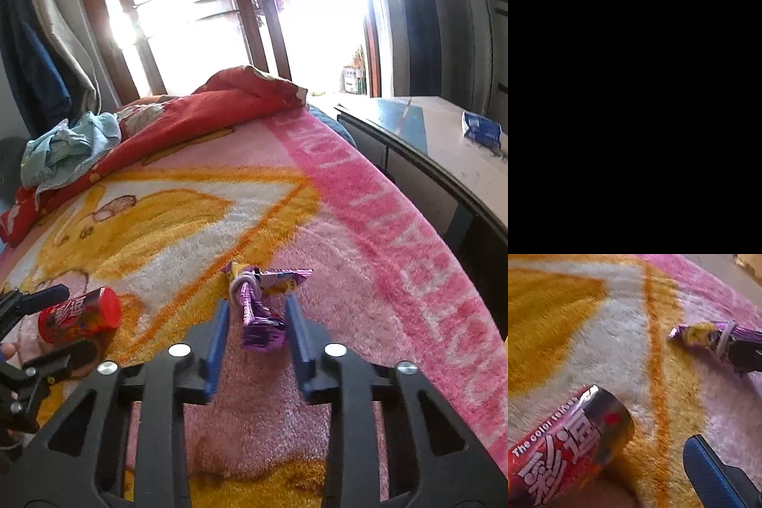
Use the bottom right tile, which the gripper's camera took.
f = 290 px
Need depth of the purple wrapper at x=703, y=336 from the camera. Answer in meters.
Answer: Looking through the camera, the purple wrapper at x=703, y=336 is about 0.206 m away.
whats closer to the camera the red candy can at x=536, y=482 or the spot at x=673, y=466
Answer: Of the red candy can at x=536, y=482 and the spot at x=673, y=466, the lower depth value goes to the red candy can at x=536, y=482.
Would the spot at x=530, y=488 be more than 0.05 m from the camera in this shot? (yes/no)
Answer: yes
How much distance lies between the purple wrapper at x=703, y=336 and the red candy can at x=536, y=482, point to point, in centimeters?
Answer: The distance separating the purple wrapper at x=703, y=336 and the red candy can at x=536, y=482 is roughly 15.7 cm.
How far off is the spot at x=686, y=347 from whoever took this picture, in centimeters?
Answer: Relative to the camera, the spot at x=686, y=347 sits at a depth of 21.9 cm.
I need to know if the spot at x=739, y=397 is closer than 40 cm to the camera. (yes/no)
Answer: yes
